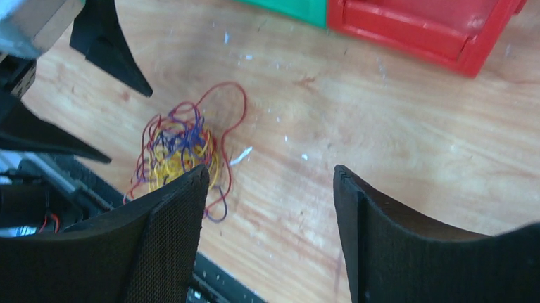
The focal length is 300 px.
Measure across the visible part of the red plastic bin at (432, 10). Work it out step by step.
True span: about 12.3 cm
Opposite edges: (327, 21), (508, 21)
Apparent span = 508 - 327 = 181 px
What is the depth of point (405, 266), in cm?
6.2
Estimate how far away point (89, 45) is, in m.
0.248
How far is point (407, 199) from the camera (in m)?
0.236
